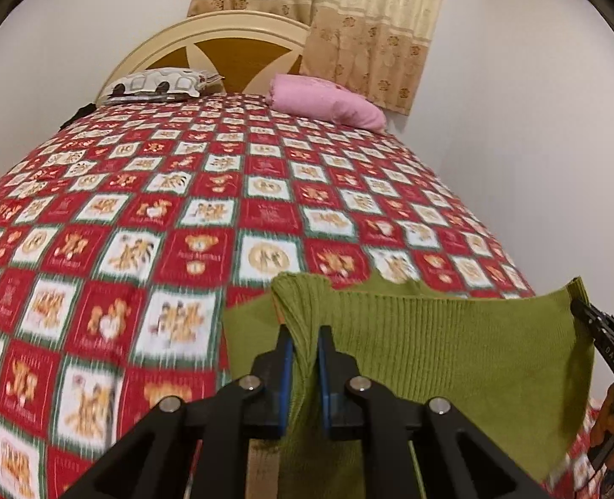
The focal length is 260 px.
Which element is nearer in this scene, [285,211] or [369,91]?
[285,211]

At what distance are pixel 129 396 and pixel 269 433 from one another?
0.596 ft

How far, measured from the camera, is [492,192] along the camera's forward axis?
1446 mm

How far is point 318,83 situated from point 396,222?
102.7 cm

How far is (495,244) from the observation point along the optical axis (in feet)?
1.90

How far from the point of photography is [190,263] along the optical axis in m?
0.28

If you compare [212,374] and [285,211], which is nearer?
[212,374]

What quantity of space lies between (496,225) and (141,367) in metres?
1.90

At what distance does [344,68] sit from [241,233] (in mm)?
1464

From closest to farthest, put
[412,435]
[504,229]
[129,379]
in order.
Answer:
1. [412,435]
2. [129,379]
3. [504,229]

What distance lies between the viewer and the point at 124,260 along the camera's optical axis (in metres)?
0.26

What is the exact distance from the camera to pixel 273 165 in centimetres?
54.0

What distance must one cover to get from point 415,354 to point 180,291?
229mm

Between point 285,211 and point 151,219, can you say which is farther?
point 285,211

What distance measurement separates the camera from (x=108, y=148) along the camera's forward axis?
0.51m

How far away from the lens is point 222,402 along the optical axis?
0.206 ft

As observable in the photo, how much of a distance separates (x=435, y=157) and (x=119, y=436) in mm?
2281

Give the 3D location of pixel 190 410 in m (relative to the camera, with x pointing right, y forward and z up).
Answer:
(-0.034, 0.061, -0.047)

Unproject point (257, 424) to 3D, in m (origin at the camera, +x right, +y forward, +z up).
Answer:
(-0.014, 0.060, -0.047)

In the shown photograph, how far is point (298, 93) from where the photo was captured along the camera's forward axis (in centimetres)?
98.8

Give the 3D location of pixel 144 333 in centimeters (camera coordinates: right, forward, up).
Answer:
(-15.4, 20.4, -7.7)

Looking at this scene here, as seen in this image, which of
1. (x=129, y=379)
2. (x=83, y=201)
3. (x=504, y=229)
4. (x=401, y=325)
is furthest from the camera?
(x=504, y=229)

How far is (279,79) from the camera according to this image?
111.2 cm
